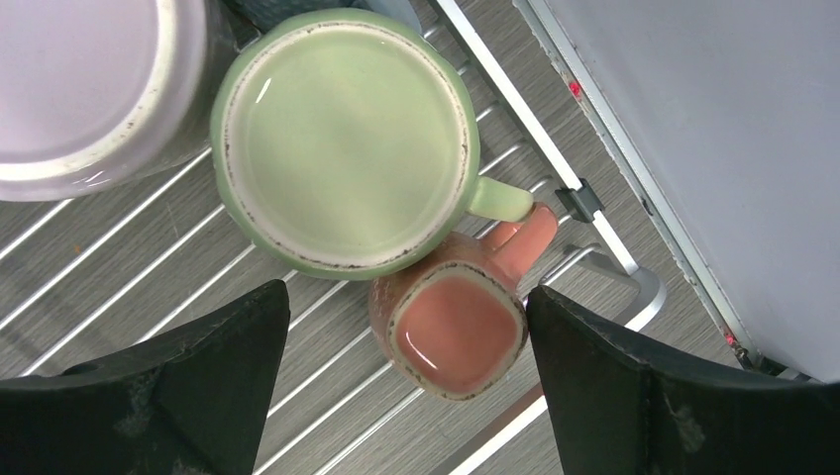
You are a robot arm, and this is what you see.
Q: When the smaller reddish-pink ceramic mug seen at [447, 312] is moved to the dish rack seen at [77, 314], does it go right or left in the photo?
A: left
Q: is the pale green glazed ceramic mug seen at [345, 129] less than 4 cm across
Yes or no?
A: no
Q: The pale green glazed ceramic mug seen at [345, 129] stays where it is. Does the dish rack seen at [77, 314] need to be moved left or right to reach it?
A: right
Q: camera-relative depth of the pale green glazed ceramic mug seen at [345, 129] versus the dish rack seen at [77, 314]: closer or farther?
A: closer
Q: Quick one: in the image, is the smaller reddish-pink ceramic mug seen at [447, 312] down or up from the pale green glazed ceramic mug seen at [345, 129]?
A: down
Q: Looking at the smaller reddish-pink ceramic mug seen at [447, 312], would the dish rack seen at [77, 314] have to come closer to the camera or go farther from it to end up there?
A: closer
